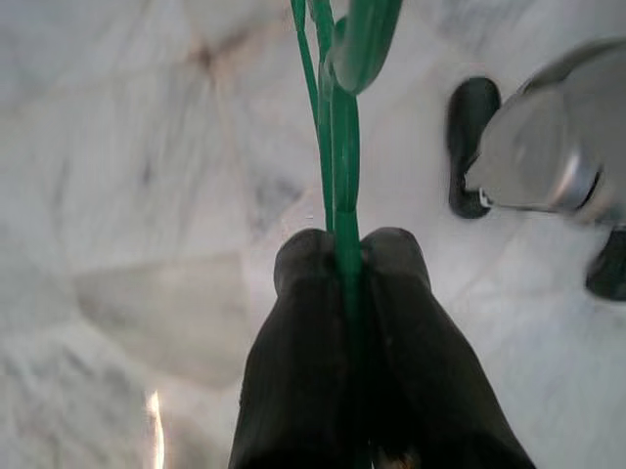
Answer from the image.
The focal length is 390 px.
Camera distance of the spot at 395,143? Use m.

0.558 m

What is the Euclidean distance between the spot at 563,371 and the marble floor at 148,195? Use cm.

69.4 cm

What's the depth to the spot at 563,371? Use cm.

59.1 cm

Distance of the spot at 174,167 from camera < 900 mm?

yes

